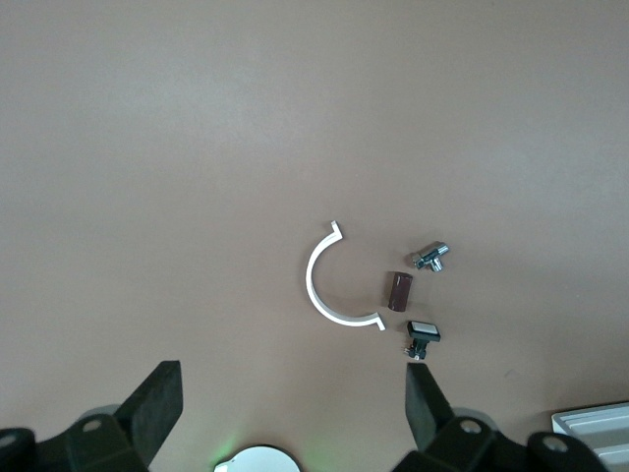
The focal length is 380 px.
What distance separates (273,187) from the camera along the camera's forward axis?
623mm

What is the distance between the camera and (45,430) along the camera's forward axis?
2.369 ft

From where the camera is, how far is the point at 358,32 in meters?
0.575

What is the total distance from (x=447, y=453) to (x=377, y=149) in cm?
55.4

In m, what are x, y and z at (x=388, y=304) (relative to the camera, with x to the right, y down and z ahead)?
(0.119, 0.108, 0.641)

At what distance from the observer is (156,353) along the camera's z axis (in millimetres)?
685

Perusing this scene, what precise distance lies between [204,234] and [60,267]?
267 mm

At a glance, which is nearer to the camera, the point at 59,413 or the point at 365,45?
the point at 365,45

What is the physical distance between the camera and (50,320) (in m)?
0.679

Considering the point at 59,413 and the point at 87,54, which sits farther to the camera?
the point at 59,413

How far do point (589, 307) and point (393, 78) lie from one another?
19.97 inches

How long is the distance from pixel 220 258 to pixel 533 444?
59.3cm

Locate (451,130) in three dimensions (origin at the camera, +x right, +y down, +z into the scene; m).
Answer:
(0.211, -0.173, 0.598)

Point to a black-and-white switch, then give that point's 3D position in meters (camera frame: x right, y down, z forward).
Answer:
(423, 336), at (0.175, 0.160, 0.631)

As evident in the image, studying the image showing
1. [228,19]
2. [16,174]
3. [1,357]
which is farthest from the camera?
[1,357]

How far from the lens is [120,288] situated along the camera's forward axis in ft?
2.179

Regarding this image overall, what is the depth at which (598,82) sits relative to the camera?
0.578 metres

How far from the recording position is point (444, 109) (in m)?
0.592
